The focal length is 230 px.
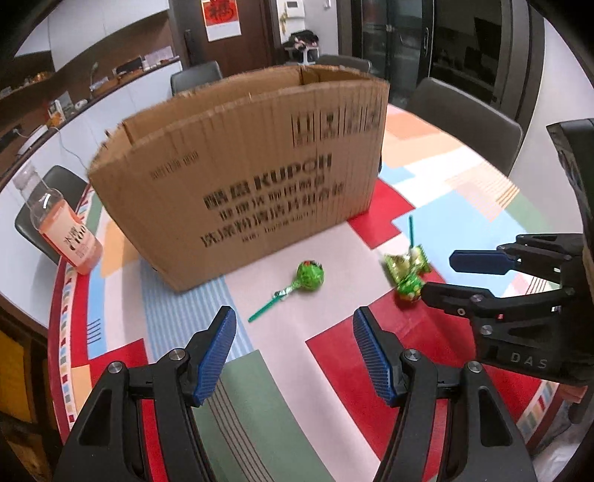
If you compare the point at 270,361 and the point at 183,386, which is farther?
the point at 270,361

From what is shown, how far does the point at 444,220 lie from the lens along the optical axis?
245 mm

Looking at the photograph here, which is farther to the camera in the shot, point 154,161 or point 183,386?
point 154,161

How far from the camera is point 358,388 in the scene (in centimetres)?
15.2

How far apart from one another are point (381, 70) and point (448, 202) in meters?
1.724

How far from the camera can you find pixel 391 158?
0.332 m

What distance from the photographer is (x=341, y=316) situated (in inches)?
7.49

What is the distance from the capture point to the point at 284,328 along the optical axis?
188 mm

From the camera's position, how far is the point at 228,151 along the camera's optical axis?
129mm

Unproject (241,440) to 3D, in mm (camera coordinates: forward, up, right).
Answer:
(131, -148, -42)

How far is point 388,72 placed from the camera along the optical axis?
3.971ft

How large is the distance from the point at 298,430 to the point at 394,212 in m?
0.252

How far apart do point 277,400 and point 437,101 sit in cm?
77.8

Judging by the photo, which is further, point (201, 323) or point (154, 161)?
point (201, 323)

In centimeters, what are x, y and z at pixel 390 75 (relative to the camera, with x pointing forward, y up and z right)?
(122.4, 133.3, 72.4)

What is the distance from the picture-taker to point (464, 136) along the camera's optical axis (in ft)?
1.415

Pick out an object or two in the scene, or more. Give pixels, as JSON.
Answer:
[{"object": "pink bottle", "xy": [61, 230]}]

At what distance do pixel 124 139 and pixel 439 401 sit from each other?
391mm
